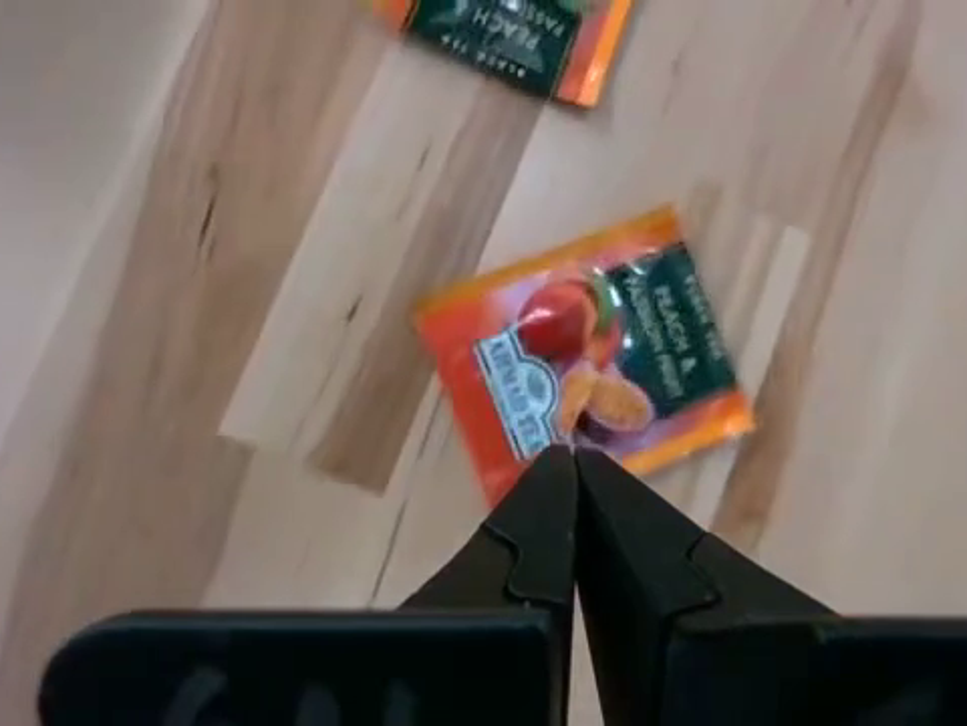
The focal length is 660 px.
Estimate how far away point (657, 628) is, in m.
0.06
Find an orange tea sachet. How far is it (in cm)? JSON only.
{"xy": [573, 341], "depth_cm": 17.4}
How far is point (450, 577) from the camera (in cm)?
6.4
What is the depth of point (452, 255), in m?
0.17
